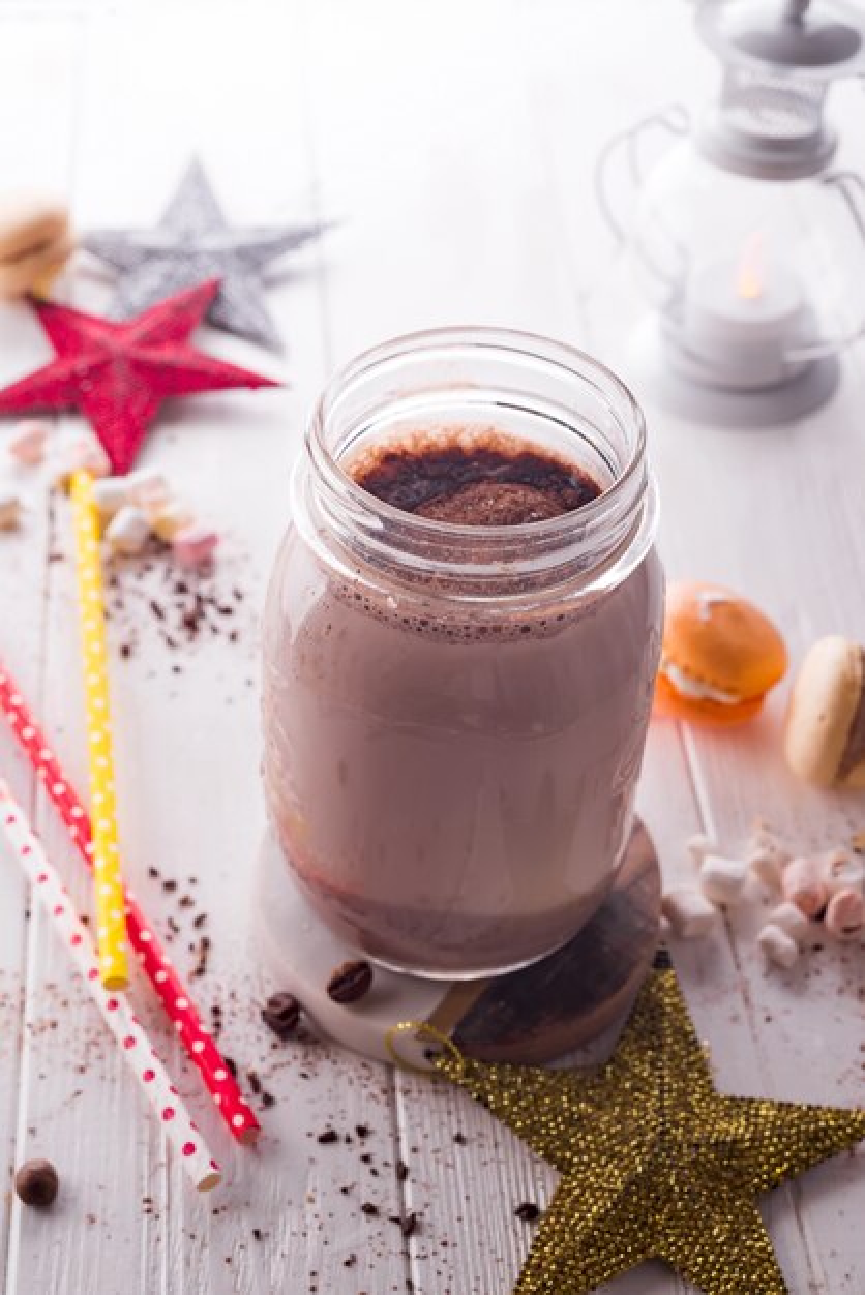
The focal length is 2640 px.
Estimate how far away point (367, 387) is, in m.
0.584
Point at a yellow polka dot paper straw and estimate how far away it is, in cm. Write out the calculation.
Location: (100, 741)
Edges: (83, 472), (116, 985)
Size in pixels = √((116 - 83)² + (985 - 472)²) = 514 px
Physical size ≈ 12.5 cm
Depth = focal length · physical size / size in pixels = 2640 · 12.5 / 514 = 64.2 cm
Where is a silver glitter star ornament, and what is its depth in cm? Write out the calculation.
Location: (199, 259)
Edges: (81, 241), (315, 236)
Size in pixels = √((315 - 81)² + (241 - 236)²) = 234 px
Physical size ≈ 7.2 cm
Depth = focal length · physical size / size in pixels = 2640 · 7.2 / 234 = 81.2 cm
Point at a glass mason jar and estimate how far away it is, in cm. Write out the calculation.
Location: (462, 665)
Edges: (437, 975), (487, 329)
Size in pixels = √((487 - 437)² + (975 - 329)²) = 648 px
Physical size ≈ 13.9 cm
Depth = focal length · physical size / size in pixels = 2640 · 13.9 / 648 = 56.6 cm
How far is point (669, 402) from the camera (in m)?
0.787
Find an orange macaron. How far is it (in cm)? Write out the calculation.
Location: (717, 656)
Edges: (708, 584), (723, 723)
Size in pixels = √((723 - 708)² + (723 - 584)²) = 140 px
Physical size ≈ 3.6 cm
Depth = focal length · physical size / size in pixels = 2640 · 3.6 / 140 = 67.9 cm
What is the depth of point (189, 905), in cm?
64.1
